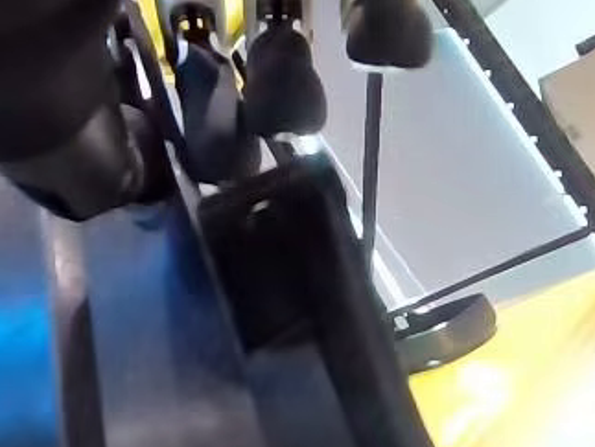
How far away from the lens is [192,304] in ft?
0.338

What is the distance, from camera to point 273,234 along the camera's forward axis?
0.301ft

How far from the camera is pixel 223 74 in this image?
11.6cm

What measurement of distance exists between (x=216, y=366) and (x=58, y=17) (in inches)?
2.40

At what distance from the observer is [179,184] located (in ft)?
0.367

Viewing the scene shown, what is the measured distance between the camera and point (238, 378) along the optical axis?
96mm

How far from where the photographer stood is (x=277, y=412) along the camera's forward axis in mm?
92

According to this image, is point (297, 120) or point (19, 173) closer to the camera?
point (19, 173)

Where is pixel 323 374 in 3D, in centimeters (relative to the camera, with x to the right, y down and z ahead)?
(0.4, 2.3, 9.2)

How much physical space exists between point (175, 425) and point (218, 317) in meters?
0.018

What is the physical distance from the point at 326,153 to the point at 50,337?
0.206ft

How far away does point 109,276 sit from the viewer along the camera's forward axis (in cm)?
11.1

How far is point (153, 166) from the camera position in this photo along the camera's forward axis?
0.370ft

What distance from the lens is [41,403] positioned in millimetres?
102

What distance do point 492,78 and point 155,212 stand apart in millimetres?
725

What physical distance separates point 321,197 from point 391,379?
0.092 feet

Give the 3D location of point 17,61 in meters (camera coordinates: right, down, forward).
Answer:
(-0.032, -0.018, 0.062)

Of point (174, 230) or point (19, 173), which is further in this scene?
point (174, 230)

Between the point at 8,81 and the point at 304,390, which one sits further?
the point at 304,390

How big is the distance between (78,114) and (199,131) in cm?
4.0

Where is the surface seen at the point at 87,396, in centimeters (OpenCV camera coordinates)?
(-3.7, 3.0, 10.1)
